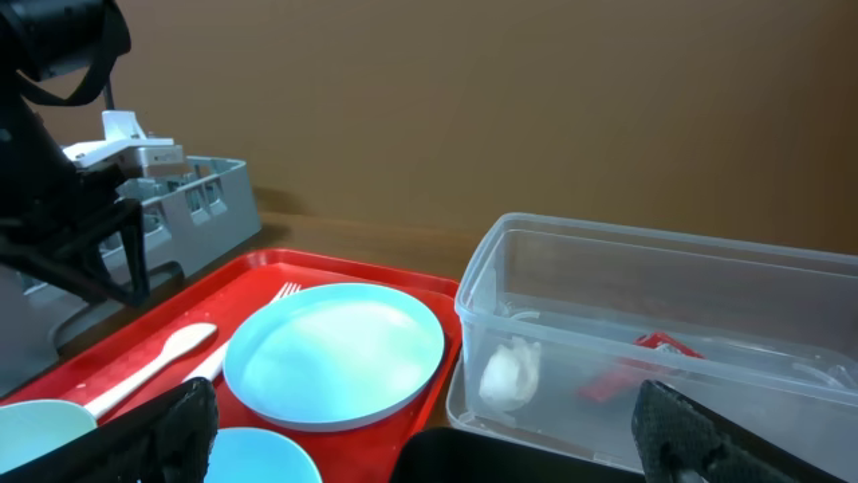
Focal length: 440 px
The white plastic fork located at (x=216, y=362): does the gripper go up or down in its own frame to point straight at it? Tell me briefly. Move down.
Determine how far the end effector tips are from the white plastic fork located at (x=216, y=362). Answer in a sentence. From the end effector fingertips to the white plastic fork located at (x=216, y=362) it is 33.4 centimeters.
